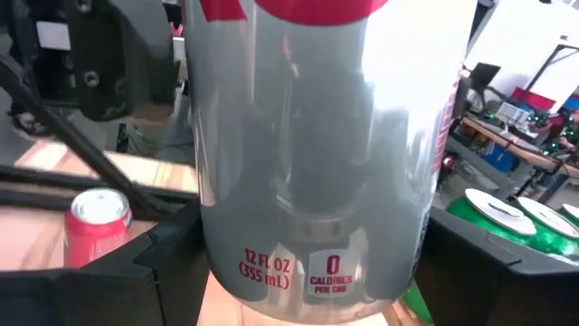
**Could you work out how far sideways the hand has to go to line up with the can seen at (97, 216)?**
21.1 centimetres to the left.

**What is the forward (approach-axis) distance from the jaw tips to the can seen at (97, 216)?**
Approx. 17.0 centimetres.

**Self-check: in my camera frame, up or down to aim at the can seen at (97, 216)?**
Down.

